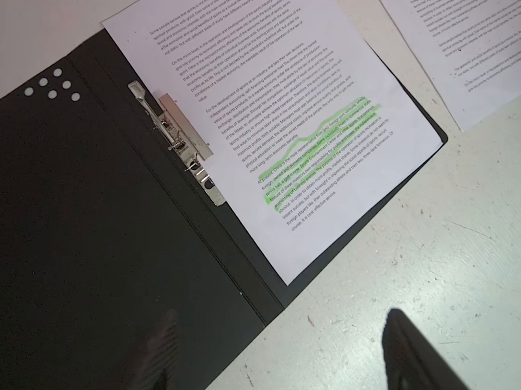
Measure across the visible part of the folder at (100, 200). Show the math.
Physical span: about 30.4 cm
Edges: (23, 84), (216, 375)
Span in the image = sqrt((216 - 23)^2 + (375 - 84)^2) = 349 px
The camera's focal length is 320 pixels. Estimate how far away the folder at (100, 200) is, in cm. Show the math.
Distance from the camera = focal length * physical span / span in the image = 320 * 30.4 / 349 = 27.9 cm
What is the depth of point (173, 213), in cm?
29.5
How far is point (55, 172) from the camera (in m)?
0.291
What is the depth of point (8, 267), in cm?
27.1
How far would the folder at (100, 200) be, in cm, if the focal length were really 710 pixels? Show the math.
Distance from the camera = focal length * physical span / span in the image = 710 * 30.4 / 349 = 61.8 cm
